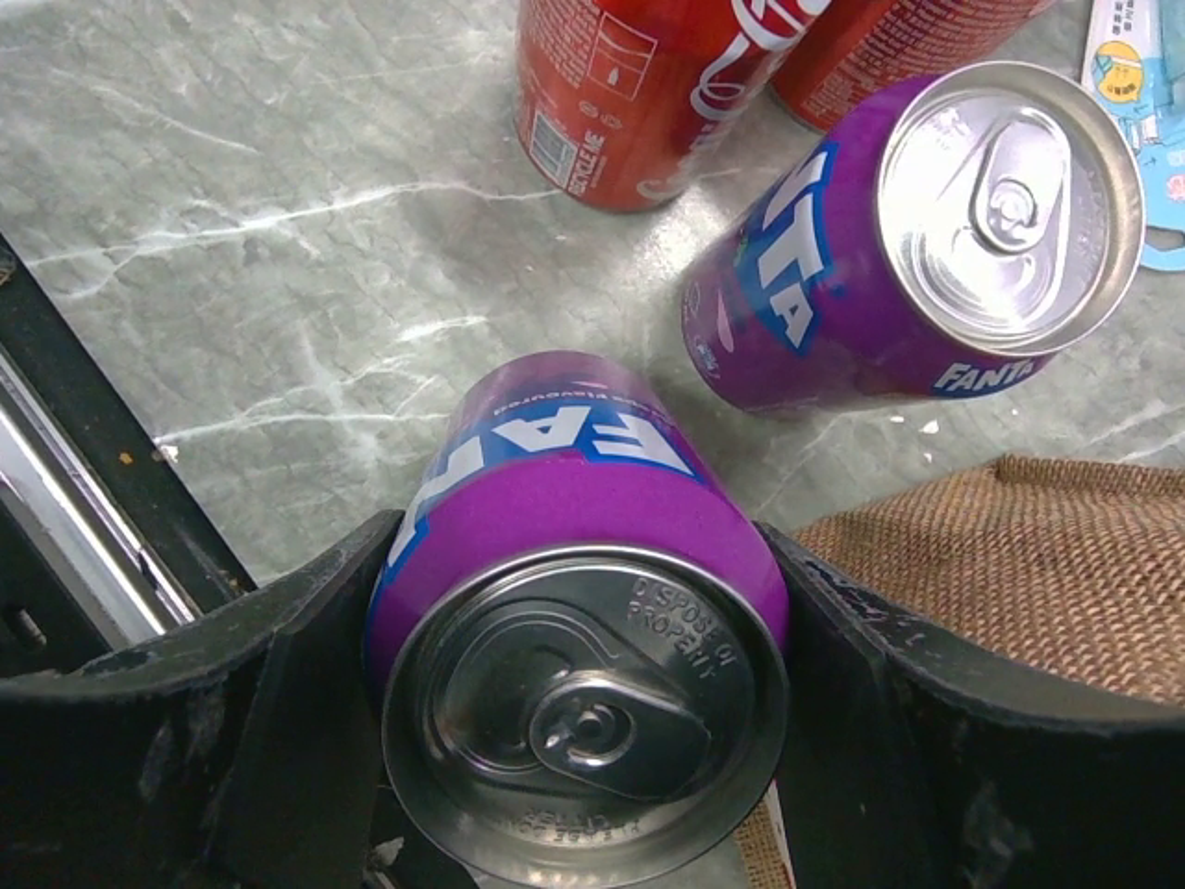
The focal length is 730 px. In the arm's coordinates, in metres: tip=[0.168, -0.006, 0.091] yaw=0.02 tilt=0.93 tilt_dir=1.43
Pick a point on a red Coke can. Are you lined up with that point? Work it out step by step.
Red Coke can: at (636, 87)
Going straight down, the gripper lands at: (596, 540)
Error right in the picture: about 0.008 m
Error up in the picture: about 0.096 m
Picture right, in the arm's axes = (cos(yaw), sin(yaw)) = (cos(0.02), sin(0.02)) = (1.000, 0.020)
Picture up, in the arm's axes = (-sin(yaw), cos(yaw)) = (-0.020, 1.000)
Move = error right * picture right + error up * picture up = 0.008 * (1.000, 0.020) + 0.096 * (-0.020, 1.000) = (0.006, 0.096) m
Target = tip + move = (0.168, -0.006) + (0.006, 0.096) = (0.174, 0.090) m
Distance to move = sqrt(0.006^2 + 0.096^2) = 0.096 m
Lined up (within 0.02 m)? 0.096 >= 0.02, so no
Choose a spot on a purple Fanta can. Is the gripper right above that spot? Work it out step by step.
Purple Fanta can: at (956, 232)
Going straight down, the gripper lands at: (596, 540)
Error right in the picture: about 0.059 m
Error up in the picture: about 0.057 m
Picture right, in the arm's axes = (cos(yaw), sin(yaw)) = (cos(0.02), sin(0.02)) = (1.000, 0.020)
Picture up, in the arm's axes = (-sin(yaw), cos(yaw)) = (-0.020, 1.000)
Move = error right * picture right + error up * picture up = 0.059 * (1.000, 0.020) + 0.057 * (-0.020, 1.000) = (0.058, 0.058) m
Target = tip + move = (0.168, -0.006) + (0.058, 0.058) = (0.226, 0.052) m
Distance to move = sqrt(0.058^2 + 0.058^2) = 0.082 m
Lined up (within 0.02 m)? 0.082 >= 0.02, so no
